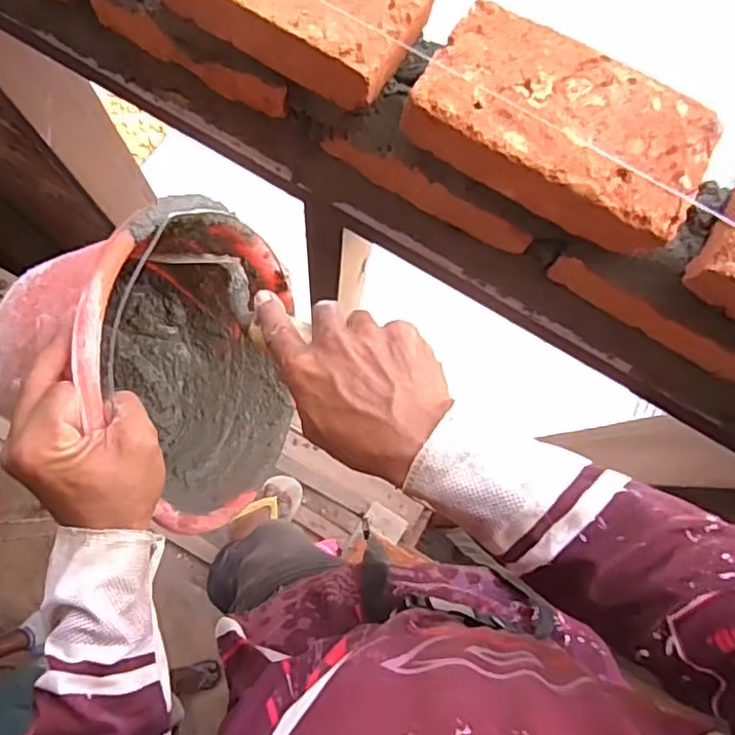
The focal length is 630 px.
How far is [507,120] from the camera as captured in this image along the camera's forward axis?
439 mm

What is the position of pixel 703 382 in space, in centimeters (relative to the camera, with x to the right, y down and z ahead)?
(28.6, 1.3, 56.7)

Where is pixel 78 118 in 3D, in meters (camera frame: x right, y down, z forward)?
(-0.517, -0.443, 1.089)

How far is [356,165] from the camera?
21.44 inches

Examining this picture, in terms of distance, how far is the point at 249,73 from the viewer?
516 mm

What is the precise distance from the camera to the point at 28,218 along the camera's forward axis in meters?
2.147

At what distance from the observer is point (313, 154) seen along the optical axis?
22.17 inches

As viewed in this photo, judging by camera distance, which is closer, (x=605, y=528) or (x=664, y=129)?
(x=605, y=528)

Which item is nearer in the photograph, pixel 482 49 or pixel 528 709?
pixel 528 709

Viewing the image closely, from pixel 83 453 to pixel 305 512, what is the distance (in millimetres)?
1106

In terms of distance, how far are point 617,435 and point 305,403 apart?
0.967 meters

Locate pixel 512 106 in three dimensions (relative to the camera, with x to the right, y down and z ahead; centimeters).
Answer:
(9.7, -17.7, 44.0)

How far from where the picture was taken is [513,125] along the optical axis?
437mm

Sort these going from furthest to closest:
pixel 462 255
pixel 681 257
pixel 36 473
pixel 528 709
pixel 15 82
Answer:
pixel 15 82
pixel 462 255
pixel 681 257
pixel 36 473
pixel 528 709

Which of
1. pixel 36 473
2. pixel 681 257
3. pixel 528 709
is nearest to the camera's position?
pixel 528 709

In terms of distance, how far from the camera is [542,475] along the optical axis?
34.0cm

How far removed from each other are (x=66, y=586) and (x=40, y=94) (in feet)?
2.986

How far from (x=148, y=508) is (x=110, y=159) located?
1.086 metres

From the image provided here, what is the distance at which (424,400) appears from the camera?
36.0 cm

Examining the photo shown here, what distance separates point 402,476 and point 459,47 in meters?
0.300

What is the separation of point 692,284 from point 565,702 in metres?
0.302

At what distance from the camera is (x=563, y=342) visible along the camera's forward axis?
60.3cm

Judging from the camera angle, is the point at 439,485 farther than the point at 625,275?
No
